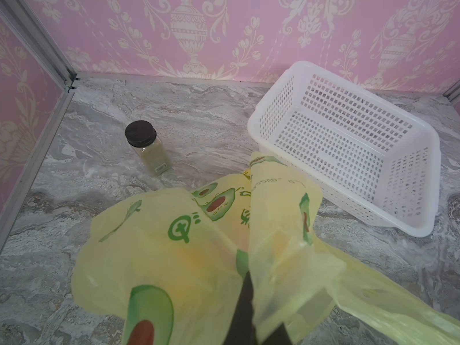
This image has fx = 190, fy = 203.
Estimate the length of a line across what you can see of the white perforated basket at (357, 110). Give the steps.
Actual span ~ 35.9 cm
Edges: (262, 98), (438, 196)
Span in the image = sqrt((438 - 262)**2 + (196 - 98)**2) = 201 px
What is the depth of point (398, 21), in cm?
47.7
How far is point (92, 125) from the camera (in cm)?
42.2
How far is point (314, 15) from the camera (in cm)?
44.7
